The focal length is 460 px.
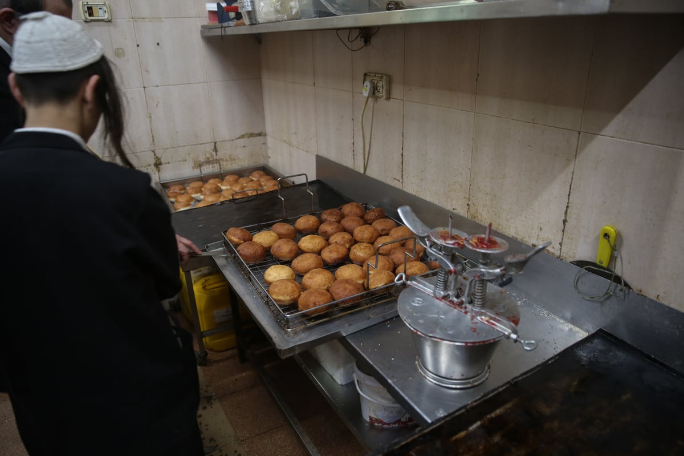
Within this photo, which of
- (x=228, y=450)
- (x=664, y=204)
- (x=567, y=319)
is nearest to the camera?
(x=664, y=204)

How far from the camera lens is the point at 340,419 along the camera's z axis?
2.14 metres

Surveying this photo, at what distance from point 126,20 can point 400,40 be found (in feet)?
6.03

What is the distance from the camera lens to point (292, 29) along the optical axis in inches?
66.6

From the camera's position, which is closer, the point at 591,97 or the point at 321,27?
the point at 591,97

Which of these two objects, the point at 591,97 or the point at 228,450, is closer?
the point at 591,97

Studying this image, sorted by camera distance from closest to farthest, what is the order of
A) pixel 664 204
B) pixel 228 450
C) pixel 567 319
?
pixel 664 204, pixel 567 319, pixel 228 450

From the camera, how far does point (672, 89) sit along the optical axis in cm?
106

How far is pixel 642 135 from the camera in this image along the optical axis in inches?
44.9

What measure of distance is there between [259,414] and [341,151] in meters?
1.37

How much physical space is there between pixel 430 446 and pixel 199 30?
9.52 ft

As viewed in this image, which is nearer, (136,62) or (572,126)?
(572,126)

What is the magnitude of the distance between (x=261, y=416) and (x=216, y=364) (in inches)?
18.4

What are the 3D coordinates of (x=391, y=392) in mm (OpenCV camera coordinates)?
(126, 423, 1182)

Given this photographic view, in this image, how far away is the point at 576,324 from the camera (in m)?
1.35

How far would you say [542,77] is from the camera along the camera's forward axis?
4.42 feet

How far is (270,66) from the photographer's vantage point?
121 inches

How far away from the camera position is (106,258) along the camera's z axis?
0.96 metres

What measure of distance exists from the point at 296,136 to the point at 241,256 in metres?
1.38

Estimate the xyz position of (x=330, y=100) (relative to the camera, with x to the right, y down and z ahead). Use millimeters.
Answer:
(-59, -678, 2447)

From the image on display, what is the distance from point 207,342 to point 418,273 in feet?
4.84

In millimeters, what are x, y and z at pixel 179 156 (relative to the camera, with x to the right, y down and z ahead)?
(-1119, -496, 3180)

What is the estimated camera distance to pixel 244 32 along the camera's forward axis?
2.15m
